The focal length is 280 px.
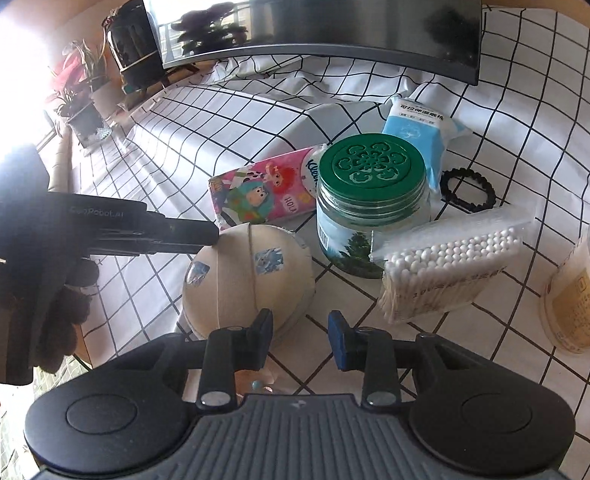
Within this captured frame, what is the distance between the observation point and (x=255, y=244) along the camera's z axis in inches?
6.80

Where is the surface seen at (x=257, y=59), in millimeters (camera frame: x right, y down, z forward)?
(-61, -297, 399)

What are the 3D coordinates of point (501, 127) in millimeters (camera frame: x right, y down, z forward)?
(223, -125, 232)

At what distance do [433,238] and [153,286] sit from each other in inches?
9.16

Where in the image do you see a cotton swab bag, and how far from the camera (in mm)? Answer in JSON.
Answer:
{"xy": [450, 263], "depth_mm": 115}

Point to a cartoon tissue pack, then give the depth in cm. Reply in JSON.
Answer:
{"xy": [265, 192], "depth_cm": 22.5}

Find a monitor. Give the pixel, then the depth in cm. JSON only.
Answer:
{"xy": [333, 29], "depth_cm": 25.9}

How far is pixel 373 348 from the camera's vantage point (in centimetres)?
8.1

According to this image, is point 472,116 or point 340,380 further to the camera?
point 472,116

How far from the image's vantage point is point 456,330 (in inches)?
6.13

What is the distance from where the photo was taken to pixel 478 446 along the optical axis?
0.033 meters

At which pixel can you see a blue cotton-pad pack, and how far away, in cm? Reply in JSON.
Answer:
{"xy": [420, 138], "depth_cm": 21.7}

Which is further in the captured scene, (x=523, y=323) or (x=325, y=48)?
(x=325, y=48)

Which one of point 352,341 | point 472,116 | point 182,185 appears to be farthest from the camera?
point 182,185

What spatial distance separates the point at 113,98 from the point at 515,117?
1.047 m

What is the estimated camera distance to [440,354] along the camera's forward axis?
0.251ft

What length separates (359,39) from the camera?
0.245 meters

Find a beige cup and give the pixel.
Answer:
[575, 297]

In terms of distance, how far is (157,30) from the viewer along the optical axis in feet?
1.591

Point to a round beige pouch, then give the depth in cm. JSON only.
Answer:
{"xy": [246, 274], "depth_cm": 16.2}

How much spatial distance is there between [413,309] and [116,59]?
0.894 metres

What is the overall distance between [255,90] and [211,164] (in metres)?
0.164

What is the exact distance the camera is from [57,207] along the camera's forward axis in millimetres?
113
